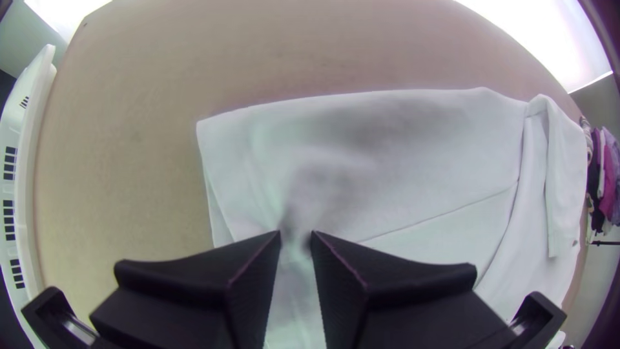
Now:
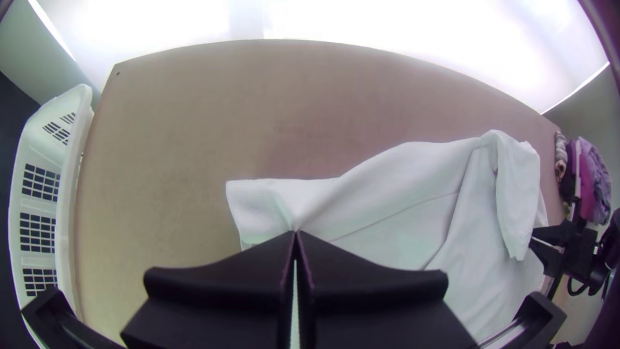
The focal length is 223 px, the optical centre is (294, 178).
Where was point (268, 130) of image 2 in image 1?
[260, 55]
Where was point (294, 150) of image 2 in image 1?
[300, 83]
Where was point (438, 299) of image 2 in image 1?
on the gripper
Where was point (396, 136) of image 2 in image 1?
[446, 79]
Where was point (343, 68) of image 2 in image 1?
out of view
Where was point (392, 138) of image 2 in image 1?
[443, 81]
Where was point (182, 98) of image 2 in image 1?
[145, 31]
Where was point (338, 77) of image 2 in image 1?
out of view
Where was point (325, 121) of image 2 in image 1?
[348, 45]
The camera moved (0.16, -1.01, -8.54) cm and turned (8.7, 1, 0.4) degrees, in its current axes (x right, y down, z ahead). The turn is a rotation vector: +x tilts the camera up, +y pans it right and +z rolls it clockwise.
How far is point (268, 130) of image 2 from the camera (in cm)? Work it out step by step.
Same point in image 1: (260, 55)
Lens distortion: too large to triangulate
Estimated depth ≈ 22.1 cm
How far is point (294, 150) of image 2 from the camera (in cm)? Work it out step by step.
Same point in image 1: (300, 83)
Lens distortion: too large to triangulate
Estimated depth ≈ 21.8 cm
